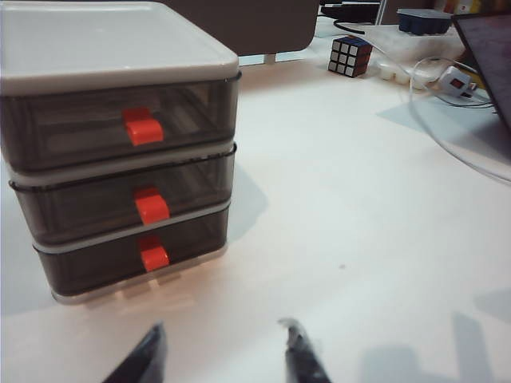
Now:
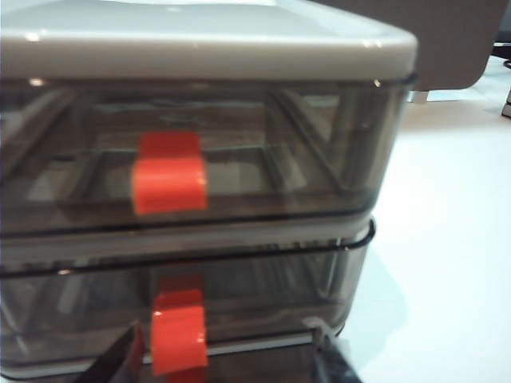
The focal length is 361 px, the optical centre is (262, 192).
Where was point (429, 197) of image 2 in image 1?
[279, 135]
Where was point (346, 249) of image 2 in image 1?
[224, 157]
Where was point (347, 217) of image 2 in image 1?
[223, 141]
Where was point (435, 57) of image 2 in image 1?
[275, 28]
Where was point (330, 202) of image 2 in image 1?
[213, 135]
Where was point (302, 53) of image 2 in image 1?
[191, 69]
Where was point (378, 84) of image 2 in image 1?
[226, 81]
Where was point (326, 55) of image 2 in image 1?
[201, 68]
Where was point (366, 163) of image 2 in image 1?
[227, 115]
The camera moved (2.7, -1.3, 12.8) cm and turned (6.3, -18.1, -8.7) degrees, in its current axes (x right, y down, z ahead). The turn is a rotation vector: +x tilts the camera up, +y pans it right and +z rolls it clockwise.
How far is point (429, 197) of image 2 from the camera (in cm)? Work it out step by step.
Same point in image 1: (279, 135)
Lens distortion: small
With the camera's turn undone = (279, 135) rotated by (-6.3, 18.1, 8.7) degrees = (404, 185)
Parallax in x = 404 - 429 = -25 px
Pixels from centre = 404 - 262 = 142 px
Depth = (focal length * move right - pixels from centre * move ahead) / parallax = (361 * 2.7 - 142 * 12.8) / (-25) = (974.7 - 1817.6) / (-25) = -842.9 / (-25) = 33.7 cm
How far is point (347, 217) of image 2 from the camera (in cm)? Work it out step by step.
Same point in image 1: (223, 141)
Lens distortion: small
With the camera's turn undone = (223, 141) rotated by (-6.3, 18.1, 8.7) degrees = (343, 184)
Parallax in y = 184 - 217 = -33 px
Pixels from centre = 184 - 192 = -8 px
Depth = (focal length * move down - pixels from centre * move ahead) / parallax = (361 * (-1.3) - (-8) * 12.8) / (-33) = (-469.3 - (-102.4)) / (-33) = -366.9 / (-33) = 11.1 cm
